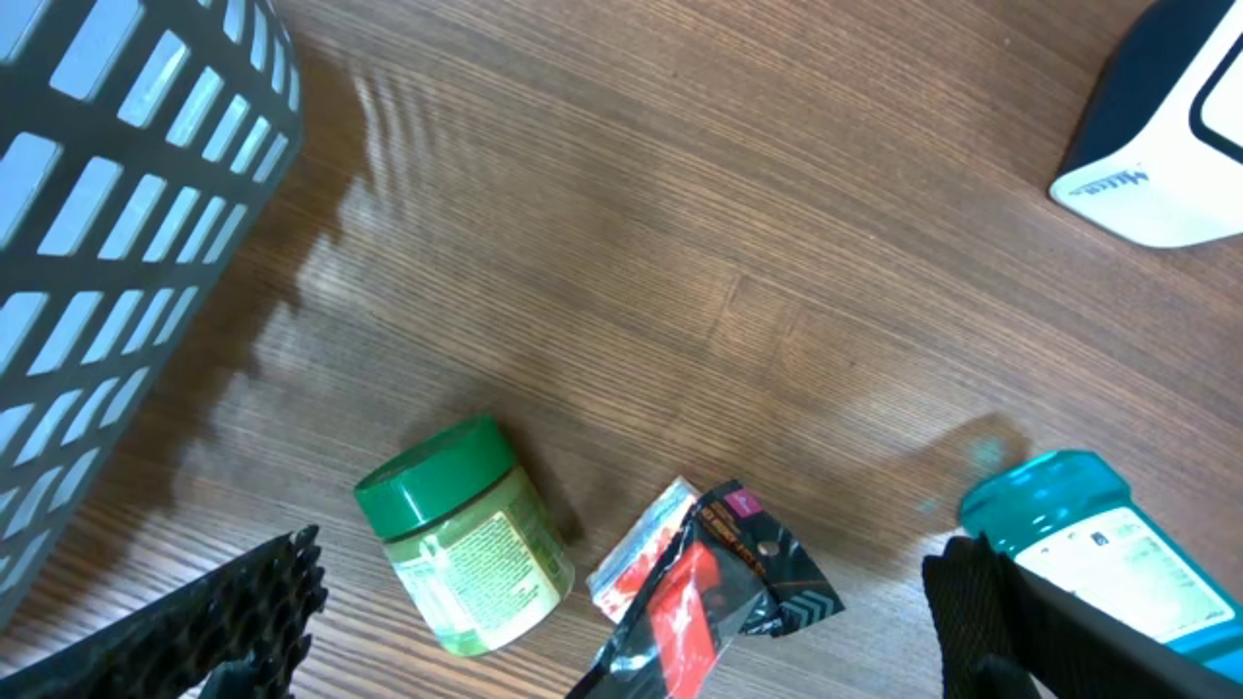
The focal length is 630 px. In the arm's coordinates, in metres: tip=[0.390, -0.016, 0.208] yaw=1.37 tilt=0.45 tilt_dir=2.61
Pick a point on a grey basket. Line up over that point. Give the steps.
Grey basket: pixel (152, 123)
Going straight down, the gripper lands at: (550, 403)
Offset right in the image ≈ -0.108 m
Offset up in the image ≈ 0.087 m
Image right, in the arm's axes = (cos(yaw), sin(yaw)) = (cos(1.37), sin(1.37)) = (0.199, 0.980)
Image up, in the arm's axes = (-sin(yaw), cos(yaw)) = (-0.980, 0.199)
Move = offset right × image right + offset up × image up = -0.108 × (0.199, 0.980) + 0.087 × (-0.980, 0.199) = (-0.107, -0.089) m
Goal = tip + move = (0.390, -0.016) + (-0.107, -0.089) = (0.283, -0.105) m
Distance to move = √((-0.107)² + (-0.089)²) = 0.139 m
Lined up before the move (within 0.02 m)? 0.139 ≥ 0.02, so no
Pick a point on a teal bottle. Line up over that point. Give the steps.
Teal bottle: pixel (1059, 517)
Going straight down, the gripper lands at: (550, 403)
Offset right in the image ≈ 0.240 m
Offset up in the image ≈ -0.050 m
Image right, in the arm's axes = (cos(yaw), sin(yaw)) = (cos(1.37), sin(1.37)) = (0.199, 0.980)
Image up, in the arm's axes = (-sin(yaw), cos(yaw)) = (-0.980, 0.199)
Move = offset right × image right + offset up × image up = 0.240 × (0.199, 0.980) + (-0.050) × (-0.980, 0.199) = (0.097, 0.225) m
Goal = tip + move = (0.390, -0.016) + (0.097, 0.225) = (0.487, 0.209) m
Distance to move = √(0.097² + 0.225²) = 0.245 m
Lined up before the move (within 0.02 m)? 0.245 ≥ 0.02, so no
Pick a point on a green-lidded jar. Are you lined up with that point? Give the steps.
Green-lidded jar: pixel (451, 505)
Going straight down, the gripper lands at: (550, 403)
Offset right in the image ≈ -0.041 m
Offset up in the image ≈ -0.032 m
Image right, in the arm's axes = (cos(yaw), sin(yaw)) = (cos(1.37), sin(1.37)) = (0.199, 0.980)
Image up, in the arm's axes = (-sin(yaw), cos(yaw)) = (-0.980, 0.199)
Move = offset right × image right + offset up × image up = -0.041 × (0.199, 0.980) + (-0.032) × (-0.980, 0.199) = (0.023, -0.047) m
Goal = tip + move = (0.390, -0.016) + (0.023, -0.047) = (0.413, -0.063) m
Distance to move = √(0.023² + (-0.047)²) = 0.052 m
Lined up (within 0.02 m)? 0.052 ≥ 0.02, so no
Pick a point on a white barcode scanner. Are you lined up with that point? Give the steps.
White barcode scanner: pixel (1150, 177)
Going straight down, the gripper lands at: (550, 403)
Offset right in the image ≈ 0.283 m
Offset up in the image ≈ 0.114 m
Image right, in the arm's axes = (cos(yaw), sin(yaw)) = (cos(1.37), sin(1.37)) = (0.199, 0.980)
Image up, in the arm's axes = (-sin(yaw), cos(yaw)) = (-0.980, 0.199)
Move = offset right × image right + offset up × image up = 0.283 × (0.199, 0.980) + 0.114 × (-0.980, 0.199) = (-0.055, 0.300) m
Goal = tip + move = (0.390, -0.016) + (-0.055, 0.300) = (0.335, 0.284) m
Distance to move = √((-0.055)² + 0.300²) = 0.305 m
Lined up (within 0.02 m)? 0.305 ≥ 0.02, so no
